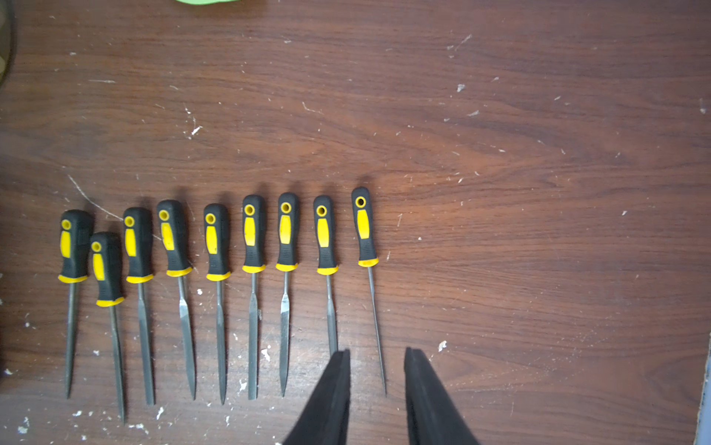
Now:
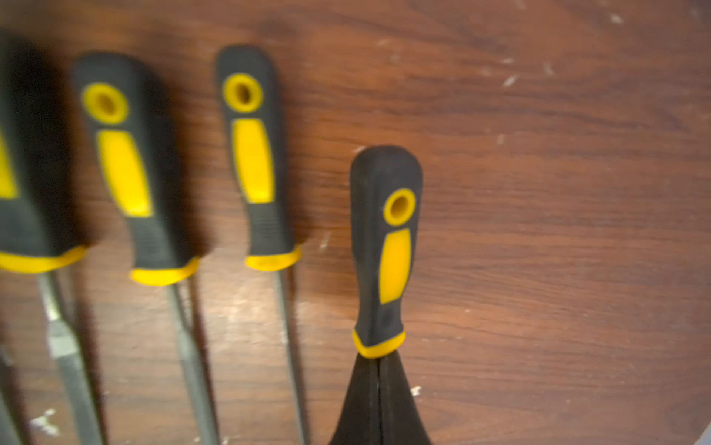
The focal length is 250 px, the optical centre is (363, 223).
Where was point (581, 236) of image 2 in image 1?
[520, 245]
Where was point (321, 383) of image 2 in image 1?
[389, 336]
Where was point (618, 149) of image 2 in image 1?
[525, 200]
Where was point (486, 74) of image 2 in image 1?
[449, 180]
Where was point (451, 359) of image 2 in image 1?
[462, 321]
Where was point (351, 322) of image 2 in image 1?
[404, 297]
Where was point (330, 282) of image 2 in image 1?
[392, 275]
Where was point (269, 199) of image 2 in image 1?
[368, 237]
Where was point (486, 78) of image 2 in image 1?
[449, 181]
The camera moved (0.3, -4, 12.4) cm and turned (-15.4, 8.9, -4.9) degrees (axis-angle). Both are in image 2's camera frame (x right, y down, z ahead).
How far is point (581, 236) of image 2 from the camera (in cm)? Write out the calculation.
Same point in image 1: (520, 245)
Lens distortion: small
Corrected for the turn = (520, 245) rotated by (15.4, -8.9, 4.9) degrees = (471, 189)
Shift in x = 471 - 581 = -110 px
Pixels from centre = 471 - 363 = 108 px
Depth = (focal length * move right - pixels from centre * move ahead) / shift = (250 * 0.3 - 108 * 12.4) / (-110) = (75 - 1339.2) / (-110) = -1264.2 / (-110) = 11.5 cm
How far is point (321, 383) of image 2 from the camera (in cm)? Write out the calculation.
Same point in image 1: (389, 336)
Lens distortion: small, but non-square pixels can throw off triangulation
Depth: about 11.6 cm
